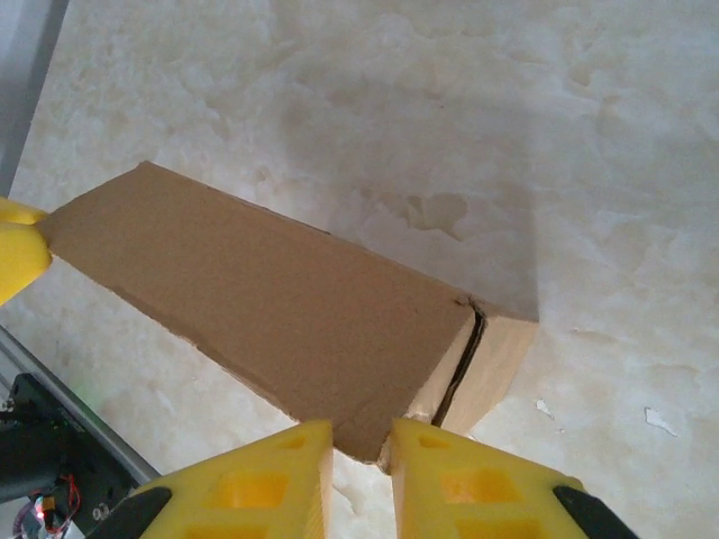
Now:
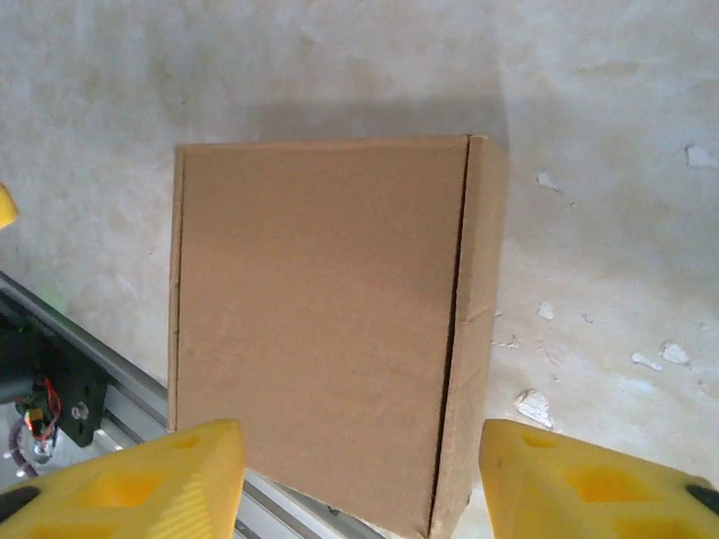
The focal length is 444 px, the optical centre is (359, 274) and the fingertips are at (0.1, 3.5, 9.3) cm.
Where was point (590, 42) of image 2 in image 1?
[580, 314]
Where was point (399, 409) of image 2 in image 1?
out of view
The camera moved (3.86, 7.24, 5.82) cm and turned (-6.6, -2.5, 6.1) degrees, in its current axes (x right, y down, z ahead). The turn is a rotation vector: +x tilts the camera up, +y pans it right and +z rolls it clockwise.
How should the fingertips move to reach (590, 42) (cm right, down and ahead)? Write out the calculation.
Same point in image 1: (580, 314)
Lens distortion: small
Corrected for the turn = (580, 314) rotated by (6.6, 2.5, -6.1) degrees = (605, 238)
Shift in y = 238 − 42 = 196 px
Pixels from centre = 238 − 274 = -36 px
Depth = (focal length × move down − pixels from centre × move ahead) / shift = (444 × 7.24 − (-36) × 5.82) / 196 = (3214.56 − (-209.52)) / 196 = 3424.08 / 196 = 17.5 cm
Right of the camera ≈ 9.3 cm
Down from the camera ≈ -9.3 cm
From the fingertips = (right, down, depth) − fingertips = (9.3, -9.3, 17.5) − (0.1, 3.5, 9.3) = (9.2, -12.8, 8.2) cm
Would closing now pinch that exact spot? no
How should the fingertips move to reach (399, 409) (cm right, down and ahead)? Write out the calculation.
Same point in image 1: out of view, so can't triangulate
Estimated depth ≈ 16.7 cm
Right of the camera = (x − centre x) × depth / focal length = (399 − 359) × 16.7 / 444 = 1.5 cm
Down from the camera = (y − centre y) × depth / focal length = (409 − 274) × 16.7 / 444 = 5.1 cm
From the fingertips = (right, down, depth) − fingertips = (1.5, 5.1, 16.7) − (0.1, 3.5, 9.3) = (1.4, 1.6, 7.4) cm
Would closing now pinch that exact spot? no
